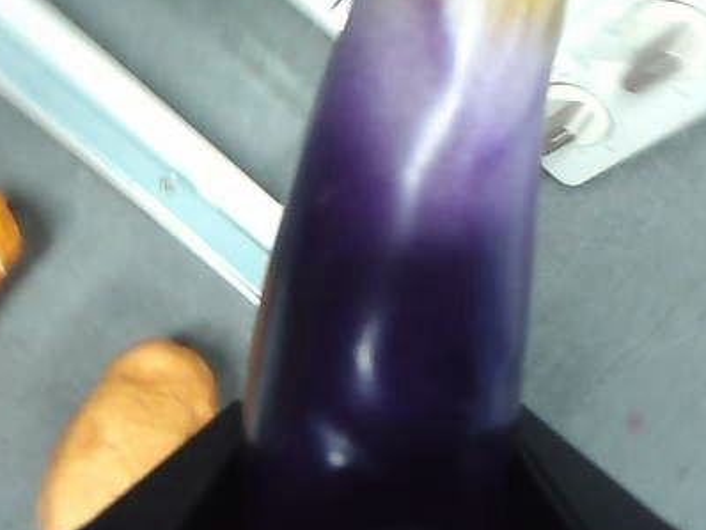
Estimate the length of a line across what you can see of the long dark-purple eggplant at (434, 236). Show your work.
Actual size ≈ 2.8 cm
Endpoints: (282, 222), (531, 246)
Size in the image = √((531 − 282)² + (246 − 222)²) = 250 px
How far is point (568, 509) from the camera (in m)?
0.086
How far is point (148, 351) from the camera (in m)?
0.331
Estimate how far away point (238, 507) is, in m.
0.103
